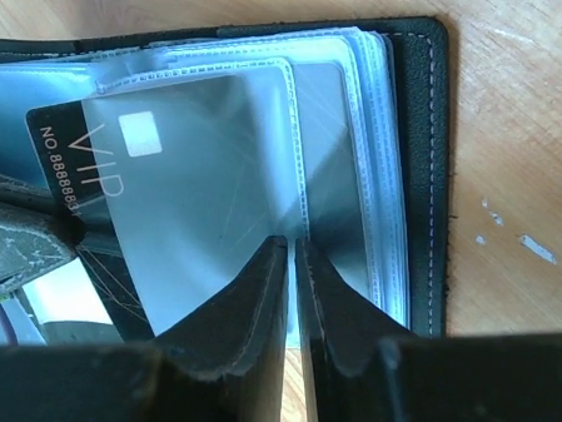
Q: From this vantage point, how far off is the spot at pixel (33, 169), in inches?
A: 6.3 in
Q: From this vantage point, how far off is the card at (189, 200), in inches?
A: 5.9 in
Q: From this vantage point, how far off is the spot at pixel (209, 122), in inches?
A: 5.5 in
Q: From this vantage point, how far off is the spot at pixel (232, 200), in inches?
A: 5.9 in
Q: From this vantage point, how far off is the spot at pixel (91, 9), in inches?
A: 8.2 in
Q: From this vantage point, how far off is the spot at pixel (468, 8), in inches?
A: 4.2 in
